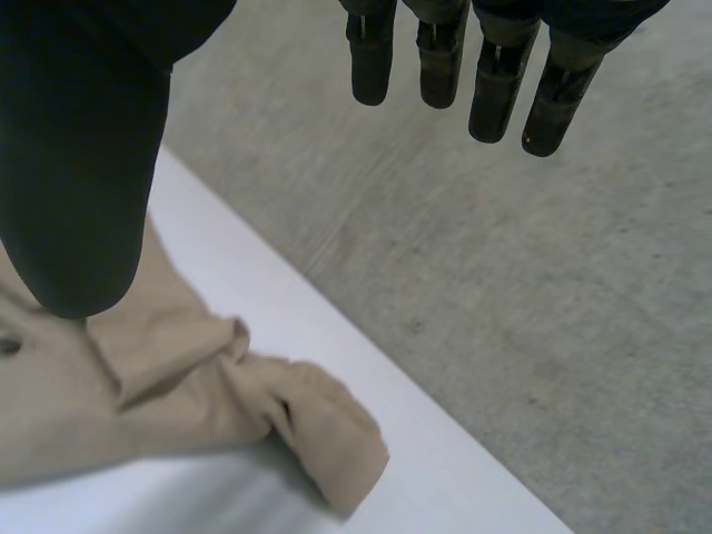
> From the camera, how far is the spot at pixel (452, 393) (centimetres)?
About 69.3cm.
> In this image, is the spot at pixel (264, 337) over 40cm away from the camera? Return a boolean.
True
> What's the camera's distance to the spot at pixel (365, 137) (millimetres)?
About 719mm.
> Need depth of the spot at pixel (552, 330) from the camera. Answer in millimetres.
About 626mm.
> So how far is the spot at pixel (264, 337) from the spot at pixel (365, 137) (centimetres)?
About 36.6cm.
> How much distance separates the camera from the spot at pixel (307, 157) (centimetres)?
About 76.5cm.
